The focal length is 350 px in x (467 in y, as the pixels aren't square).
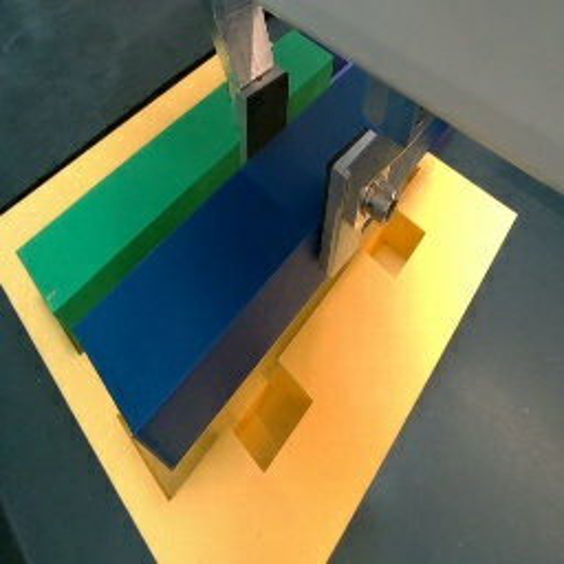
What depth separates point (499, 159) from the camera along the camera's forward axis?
0.302 meters

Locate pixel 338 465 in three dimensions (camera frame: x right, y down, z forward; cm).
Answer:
(2.7, 5.9, 14.8)

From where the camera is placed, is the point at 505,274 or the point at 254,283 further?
the point at 505,274

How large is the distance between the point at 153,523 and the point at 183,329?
0.076 m

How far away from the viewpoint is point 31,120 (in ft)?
0.918

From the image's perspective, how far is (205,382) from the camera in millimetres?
108

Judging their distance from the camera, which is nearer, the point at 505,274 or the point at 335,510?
the point at 335,510

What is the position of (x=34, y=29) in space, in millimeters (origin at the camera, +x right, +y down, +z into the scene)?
(-195, -155, 277)

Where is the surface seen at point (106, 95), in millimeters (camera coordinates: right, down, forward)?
(-152, -128, 308)

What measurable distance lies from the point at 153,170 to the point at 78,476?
138 millimetres

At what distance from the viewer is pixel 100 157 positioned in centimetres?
22.8

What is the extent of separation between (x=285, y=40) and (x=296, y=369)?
6.71 inches

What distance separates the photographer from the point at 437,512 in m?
0.188

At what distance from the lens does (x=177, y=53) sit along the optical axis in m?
0.339

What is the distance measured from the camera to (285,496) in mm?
143

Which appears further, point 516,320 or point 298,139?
point 516,320

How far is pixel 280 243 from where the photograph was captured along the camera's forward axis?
0.388 feet

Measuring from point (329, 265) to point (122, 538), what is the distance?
158 mm

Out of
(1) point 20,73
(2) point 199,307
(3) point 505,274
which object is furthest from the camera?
(1) point 20,73

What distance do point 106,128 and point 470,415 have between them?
1.099 ft

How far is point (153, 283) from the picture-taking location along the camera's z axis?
111 mm

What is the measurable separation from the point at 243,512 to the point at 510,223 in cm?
19.0

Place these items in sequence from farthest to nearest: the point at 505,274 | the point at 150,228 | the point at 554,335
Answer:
the point at 505,274
the point at 554,335
the point at 150,228
